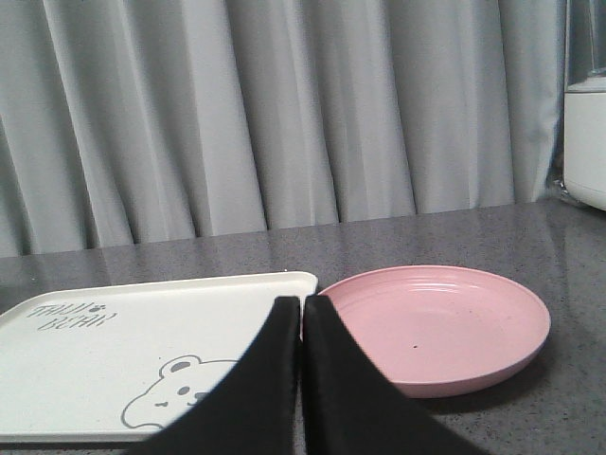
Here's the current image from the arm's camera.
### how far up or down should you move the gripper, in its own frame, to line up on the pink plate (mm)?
down: 163 millimeters

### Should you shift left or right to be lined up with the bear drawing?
left

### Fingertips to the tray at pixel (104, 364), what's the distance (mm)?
372 millimeters

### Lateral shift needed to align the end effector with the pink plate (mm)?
right: 122 millimeters

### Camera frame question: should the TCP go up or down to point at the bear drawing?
down

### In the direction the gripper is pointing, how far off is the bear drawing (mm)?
209 millimeters

